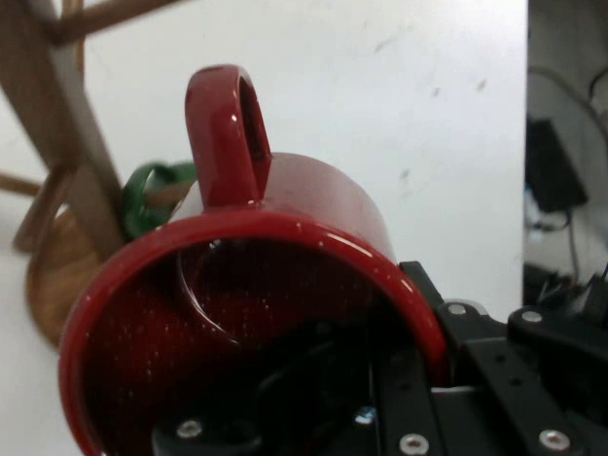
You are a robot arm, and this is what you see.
Locate the green mug and estimate the distance from the camera (meters). -> (136, 210), 0.307 meters
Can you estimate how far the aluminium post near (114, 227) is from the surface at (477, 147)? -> No aluminium post visible
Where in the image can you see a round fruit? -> Not in frame
